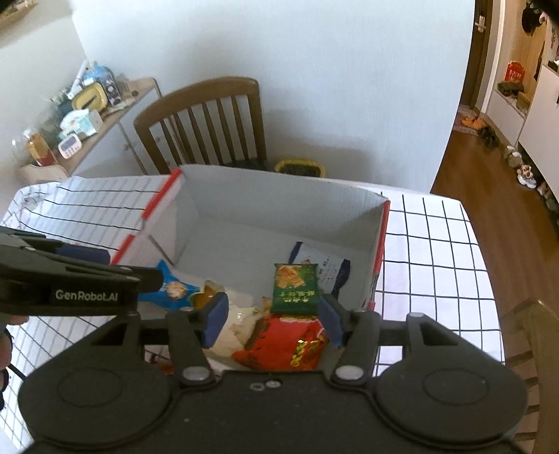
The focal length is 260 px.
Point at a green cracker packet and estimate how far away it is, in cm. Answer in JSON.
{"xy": [295, 286], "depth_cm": 27.1}
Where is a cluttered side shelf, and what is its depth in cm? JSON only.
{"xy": [90, 101], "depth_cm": 73.1}
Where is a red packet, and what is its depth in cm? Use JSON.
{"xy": [287, 342], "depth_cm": 23.2}
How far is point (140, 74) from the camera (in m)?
0.876
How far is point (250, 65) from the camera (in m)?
0.840
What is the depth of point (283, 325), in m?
0.244
